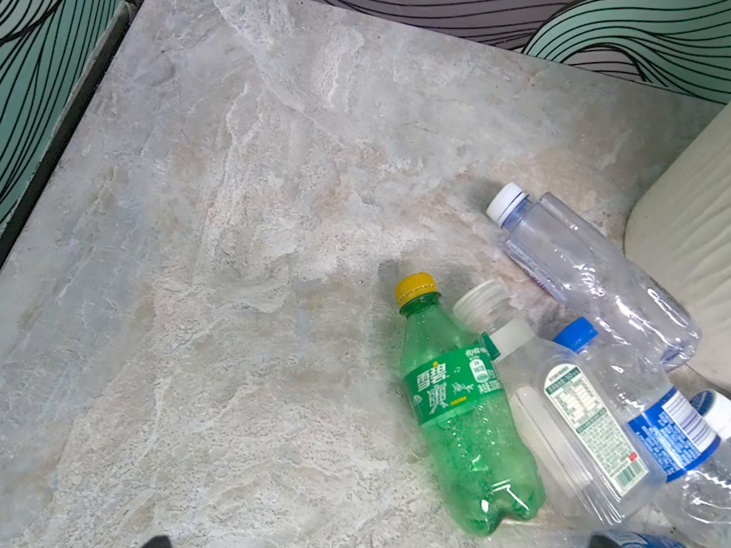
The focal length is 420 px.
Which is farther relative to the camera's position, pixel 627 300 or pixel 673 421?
pixel 627 300

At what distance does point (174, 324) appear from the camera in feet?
1.013

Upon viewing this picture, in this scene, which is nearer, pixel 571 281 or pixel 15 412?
pixel 15 412

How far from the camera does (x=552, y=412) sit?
256 mm

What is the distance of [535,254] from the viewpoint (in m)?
0.337

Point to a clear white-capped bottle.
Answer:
(563, 420)

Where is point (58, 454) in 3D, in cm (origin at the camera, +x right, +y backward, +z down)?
(-19.1, -26.3, 10.6)

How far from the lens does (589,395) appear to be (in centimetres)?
26.2

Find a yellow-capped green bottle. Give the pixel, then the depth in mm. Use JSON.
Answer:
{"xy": [465, 426], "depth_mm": 247}

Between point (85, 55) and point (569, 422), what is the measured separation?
54.5 cm

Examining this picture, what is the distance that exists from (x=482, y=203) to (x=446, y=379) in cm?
19.2

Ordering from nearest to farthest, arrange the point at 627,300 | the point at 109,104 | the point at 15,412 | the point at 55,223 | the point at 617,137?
the point at 15,412
the point at 627,300
the point at 55,223
the point at 109,104
the point at 617,137

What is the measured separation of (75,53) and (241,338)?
341 mm

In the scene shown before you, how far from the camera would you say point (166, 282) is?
323 mm

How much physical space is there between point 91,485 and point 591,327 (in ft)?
1.157

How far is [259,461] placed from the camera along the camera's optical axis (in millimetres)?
275

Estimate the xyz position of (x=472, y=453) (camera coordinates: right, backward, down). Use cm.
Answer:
(6.4, -24.2, 10.1)

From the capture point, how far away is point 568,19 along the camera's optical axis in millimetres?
490

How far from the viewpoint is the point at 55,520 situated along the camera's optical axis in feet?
0.811
